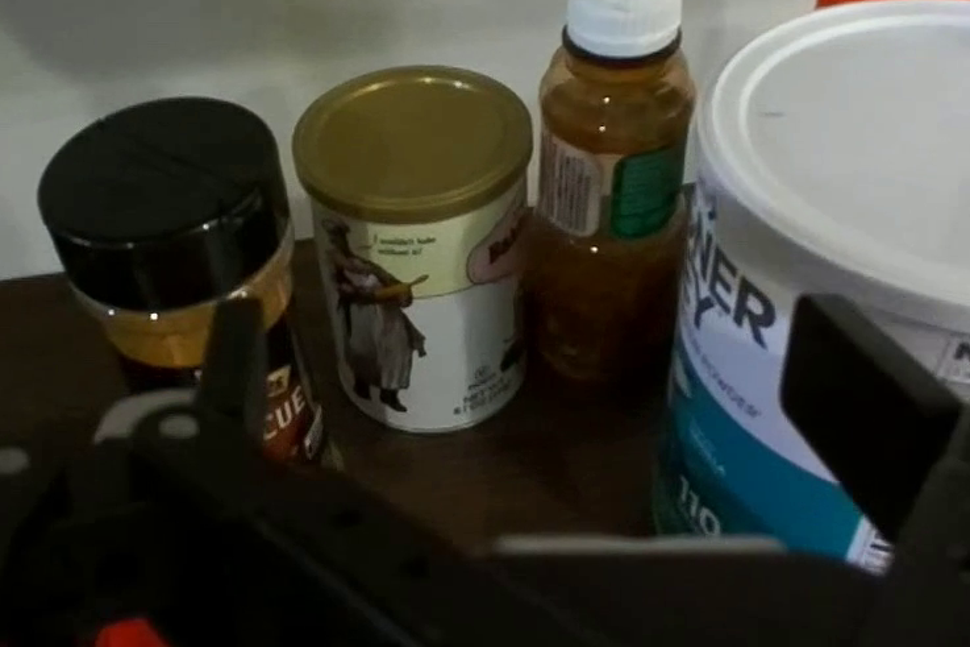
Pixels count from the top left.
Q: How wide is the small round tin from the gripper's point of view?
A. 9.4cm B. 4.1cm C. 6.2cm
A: C.
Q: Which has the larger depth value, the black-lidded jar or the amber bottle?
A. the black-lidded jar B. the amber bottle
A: B.
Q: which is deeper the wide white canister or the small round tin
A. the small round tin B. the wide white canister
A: A.
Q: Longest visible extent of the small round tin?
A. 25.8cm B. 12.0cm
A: B.
